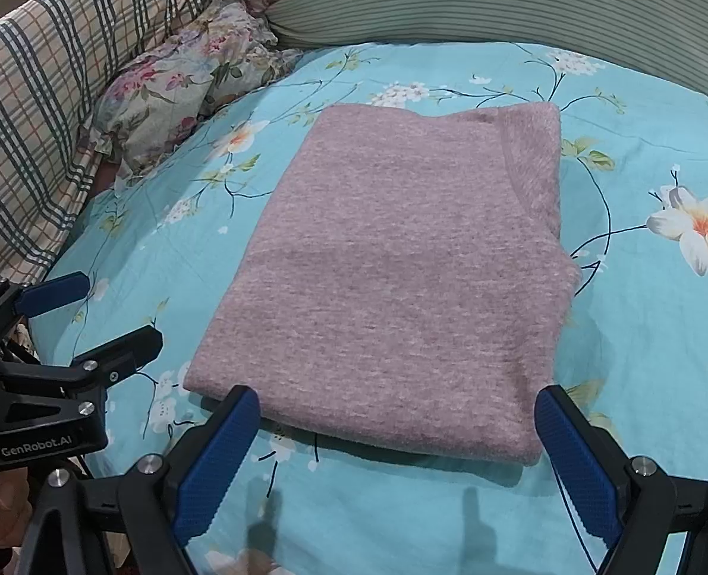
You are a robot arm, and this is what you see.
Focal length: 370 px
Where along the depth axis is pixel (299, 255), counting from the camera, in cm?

25.1

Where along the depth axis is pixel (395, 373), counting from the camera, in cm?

19.2

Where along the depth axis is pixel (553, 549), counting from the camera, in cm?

13.0

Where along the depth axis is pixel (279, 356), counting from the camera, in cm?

21.5

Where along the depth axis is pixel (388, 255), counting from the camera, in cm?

23.3

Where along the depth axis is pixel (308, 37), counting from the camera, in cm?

59.1

